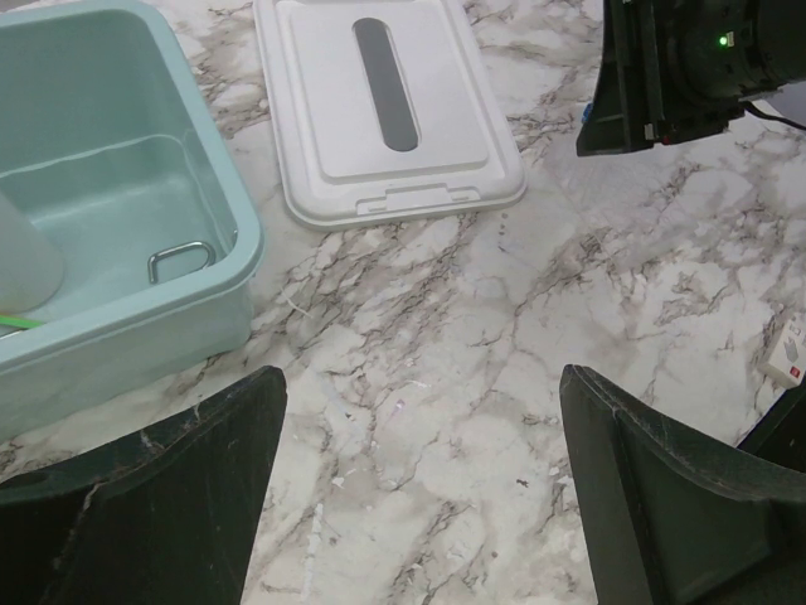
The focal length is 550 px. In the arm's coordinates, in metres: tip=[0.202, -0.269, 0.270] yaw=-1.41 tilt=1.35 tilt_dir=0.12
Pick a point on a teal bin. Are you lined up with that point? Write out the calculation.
Teal bin: at (59, 100)
Where the gripper would land if lowered vertically: (375, 503)
Error right in the image ≈ -0.228 m
Error up in the image ≈ 0.236 m
Image right, in the arm's axes = (cos(yaw), sin(yaw)) = (cos(-1.41), sin(-1.41)) = (0.160, -0.987)
Image up, in the arm's axes = (-sin(yaw), cos(yaw)) = (0.987, 0.160)
Move = error right · image right + error up · image up = -0.228 · (0.160, -0.987) + 0.236 · (0.987, 0.160) = (0.196, 0.263) m
Target = tip + move = (0.202, -0.269) + (0.196, 0.263) = (0.398, -0.006) m
Distance to move = √(0.196² + 0.263²) = 0.328 m
Lined up (within 0.02 m)? 0.328 ≥ 0.02, so no
